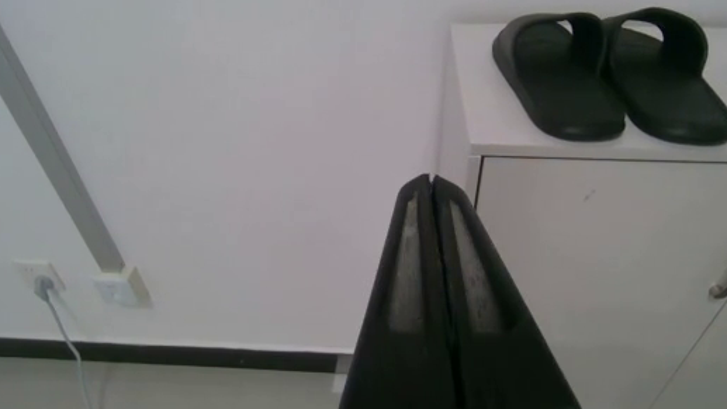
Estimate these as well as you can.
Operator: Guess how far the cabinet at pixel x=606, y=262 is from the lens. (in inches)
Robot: 12.1
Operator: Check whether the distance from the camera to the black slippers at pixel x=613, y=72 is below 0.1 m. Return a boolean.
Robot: false
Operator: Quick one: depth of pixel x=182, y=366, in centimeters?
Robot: 83.1
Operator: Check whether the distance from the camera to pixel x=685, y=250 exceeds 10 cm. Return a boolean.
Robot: true
